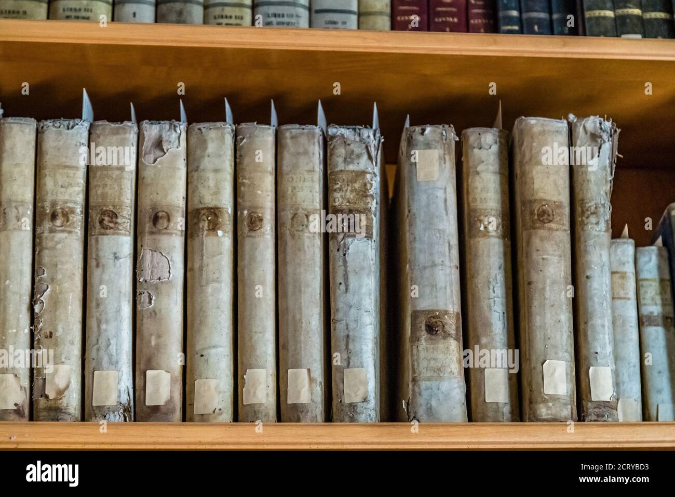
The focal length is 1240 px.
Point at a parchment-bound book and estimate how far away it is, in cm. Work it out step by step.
Position in the image: (544, 271)
Opposite edges: (539, 119), (549, 420)
Apparent size = sqrt((549 - 539)**2 + (420 - 119)**2) = 301 px
Actual size ~ 32.3 cm
Distance = focal length * actual size / apparent size = 1240 * 32.3 / 301 = 133.1 cm
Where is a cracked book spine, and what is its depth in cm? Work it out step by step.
Position in the image: (593, 264)
Opposite edges: (593, 116), (596, 418)
Apparent size = sqrt((596 - 593)**2 + (418 - 116)**2) = 302 px
Actual size ~ 32.7 cm
Distance = focal length * actual size / apparent size = 1240 * 32.7 / 302 = 134.3 cm
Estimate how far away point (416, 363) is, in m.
1.314
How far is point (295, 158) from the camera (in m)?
1.364
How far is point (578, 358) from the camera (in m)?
1.327
